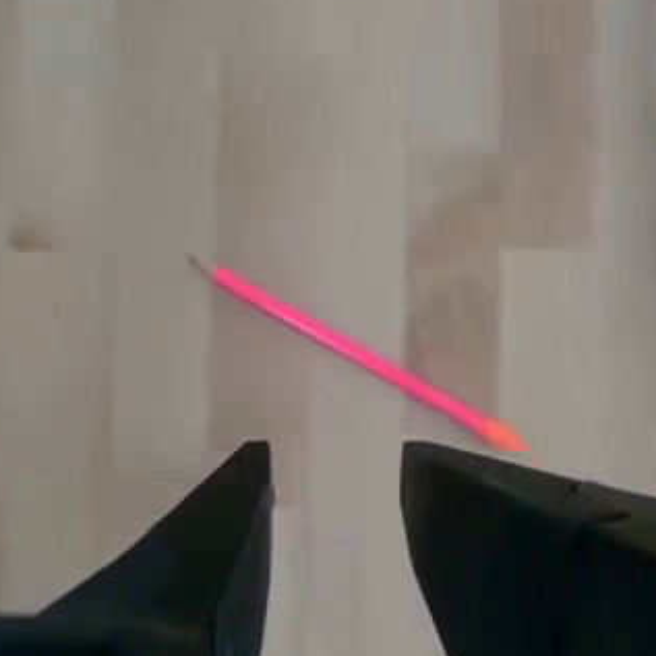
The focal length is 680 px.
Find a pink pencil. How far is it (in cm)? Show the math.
Pixel: (489, 429)
Opposite edges: (191, 262), (527, 450)
Size in the image = √((527 − 191)² + (450 − 262)²) = 385 px
Physical size ≈ 18.9 cm
Distance from the camera = focal length × physical size / size in the image = 680 × 18.9 / 385 = 33.4 cm
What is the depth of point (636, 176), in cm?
34.0
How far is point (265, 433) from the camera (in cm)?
32.5
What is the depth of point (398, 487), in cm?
32.9
